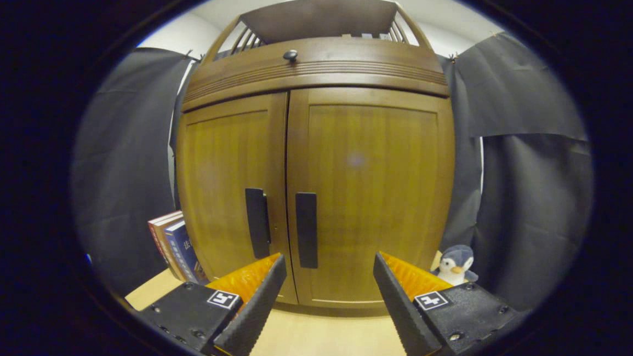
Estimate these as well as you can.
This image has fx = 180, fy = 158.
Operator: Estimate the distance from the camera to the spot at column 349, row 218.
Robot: 274 mm
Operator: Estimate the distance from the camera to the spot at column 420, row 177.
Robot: 244 mm
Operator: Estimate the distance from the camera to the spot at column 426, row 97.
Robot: 221 mm
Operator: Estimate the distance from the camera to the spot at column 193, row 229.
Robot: 335 mm
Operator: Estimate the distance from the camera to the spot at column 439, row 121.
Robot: 223 mm
